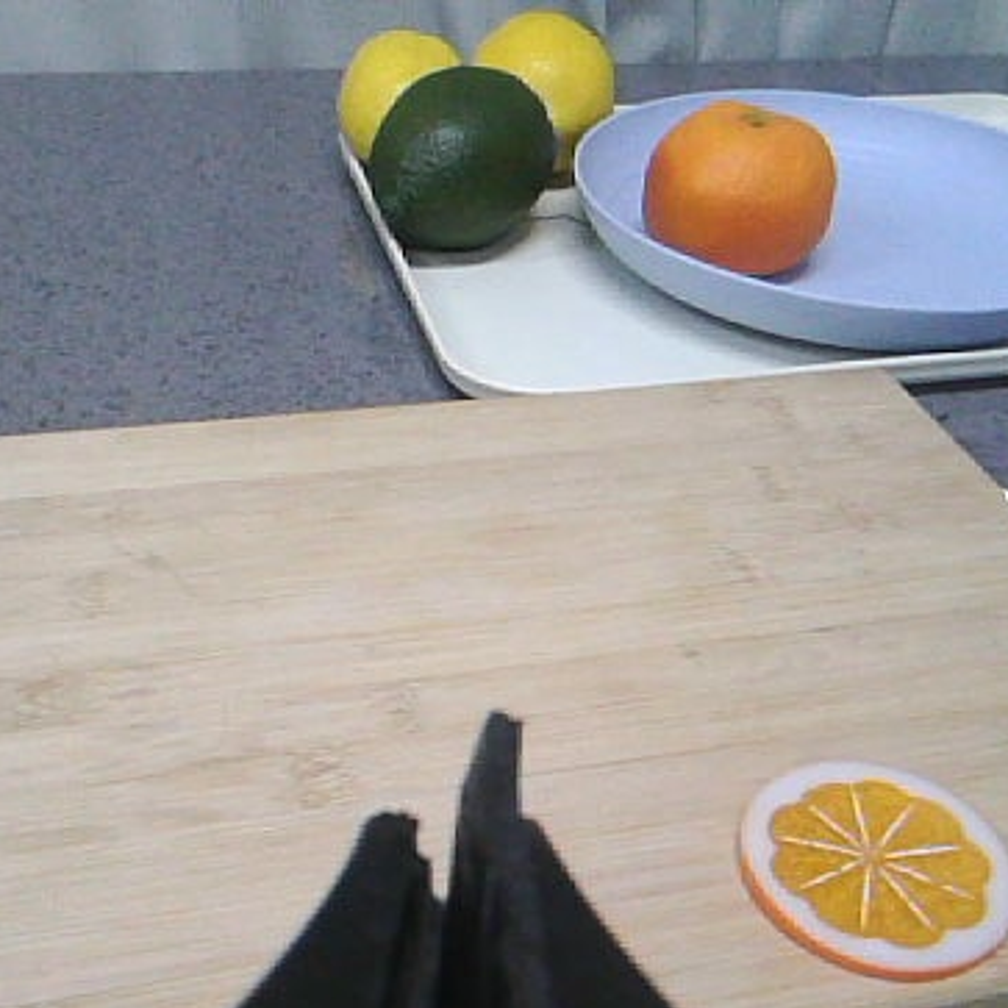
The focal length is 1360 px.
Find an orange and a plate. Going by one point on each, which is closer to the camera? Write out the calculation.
Orange: at (737, 187), depth: about 50.4 cm
Plate: at (973, 237), depth: about 60.4 cm
Comparison: 50.4 < 60.4
Closer to the camera: orange
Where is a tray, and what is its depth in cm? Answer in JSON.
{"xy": [540, 312], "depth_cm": 52.6}
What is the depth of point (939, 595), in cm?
37.4
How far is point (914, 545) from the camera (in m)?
0.392
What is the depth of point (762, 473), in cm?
41.8
